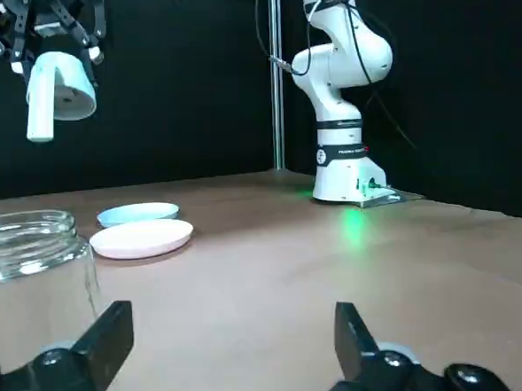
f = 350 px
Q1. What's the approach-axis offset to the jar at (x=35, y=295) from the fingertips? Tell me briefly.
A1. 8 millimetres ahead.

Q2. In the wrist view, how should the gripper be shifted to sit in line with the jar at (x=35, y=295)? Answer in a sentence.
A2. 99 millimetres to the left and 0 millimetres up should do it.

